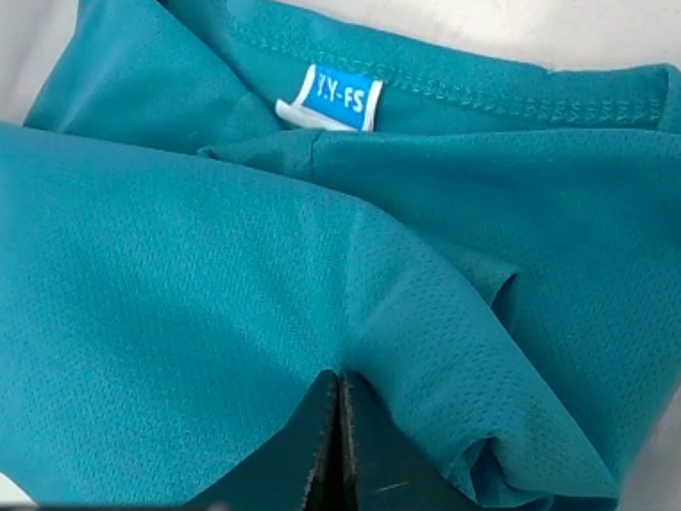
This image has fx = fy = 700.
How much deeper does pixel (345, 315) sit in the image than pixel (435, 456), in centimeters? Just about 2.6 centimeters.
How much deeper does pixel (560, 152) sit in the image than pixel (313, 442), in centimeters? Just about 5.3 centimeters.
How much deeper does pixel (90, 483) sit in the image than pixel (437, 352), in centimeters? Just about 2.9 centimeters.
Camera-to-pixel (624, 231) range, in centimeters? Somewhere near 14.9 centimeters.
